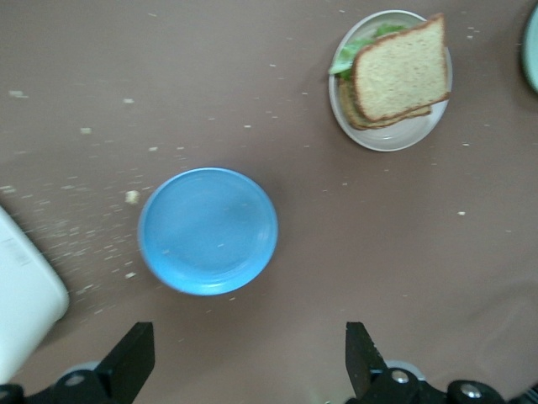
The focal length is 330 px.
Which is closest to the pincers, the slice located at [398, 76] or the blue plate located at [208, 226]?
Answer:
Out of the slice located at [398, 76] and the blue plate located at [208, 226], the TCP is closer to the blue plate.
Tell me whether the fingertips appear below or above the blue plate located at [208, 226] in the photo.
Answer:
In the photo, the fingertips are below the blue plate located at [208, 226].
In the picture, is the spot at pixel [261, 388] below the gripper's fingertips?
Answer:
Yes.
